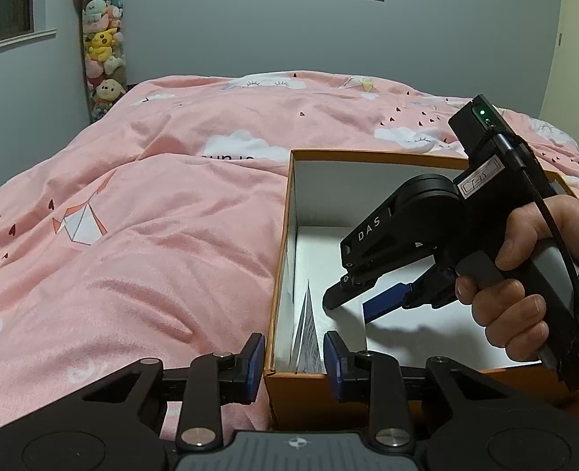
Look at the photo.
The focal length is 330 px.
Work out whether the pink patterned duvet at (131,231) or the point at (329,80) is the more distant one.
the point at (329,80)
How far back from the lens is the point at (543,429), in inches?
approx. 2 inches
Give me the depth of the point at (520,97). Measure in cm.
approx. 194 centimeters
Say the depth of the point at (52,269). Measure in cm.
approx. 28 centimeters
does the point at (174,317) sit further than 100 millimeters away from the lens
yes
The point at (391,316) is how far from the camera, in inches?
approx. 10 inches
